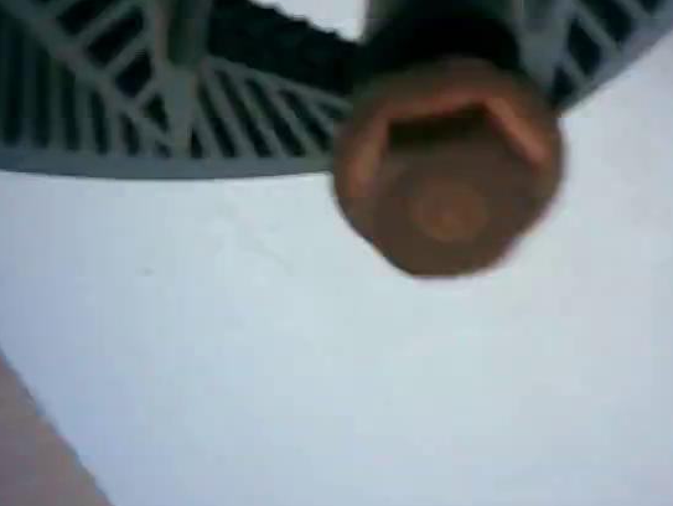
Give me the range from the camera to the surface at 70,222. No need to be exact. Roughly 23 cm.
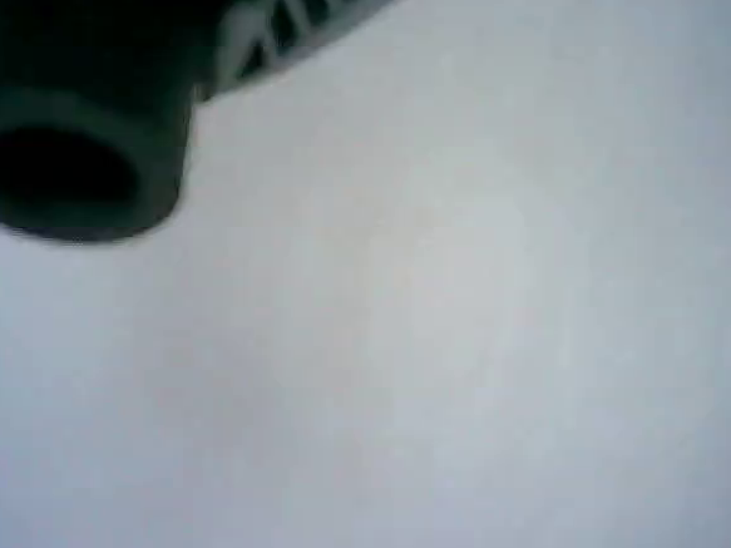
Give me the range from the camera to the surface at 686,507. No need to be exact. Roughly 20 cm.
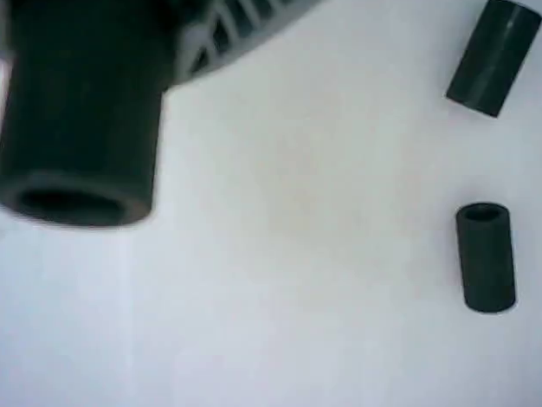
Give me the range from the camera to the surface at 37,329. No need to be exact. Roughly 27 cm.
